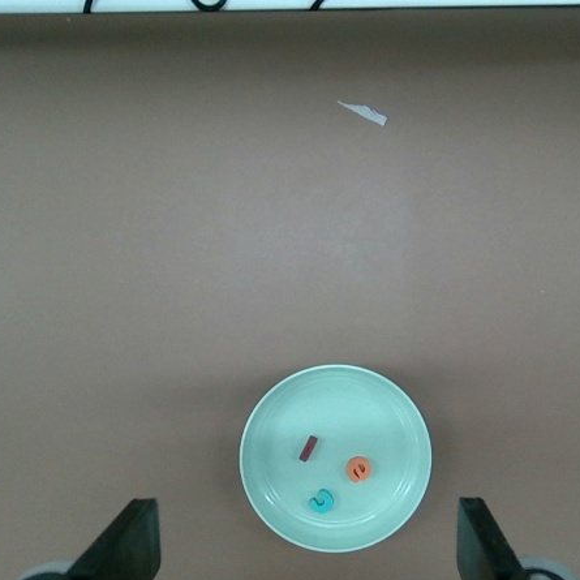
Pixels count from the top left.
- the green plate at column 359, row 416 left-right offset from the fingertips: right 28 mm
- fingertip plane to the green plate: 366 mm
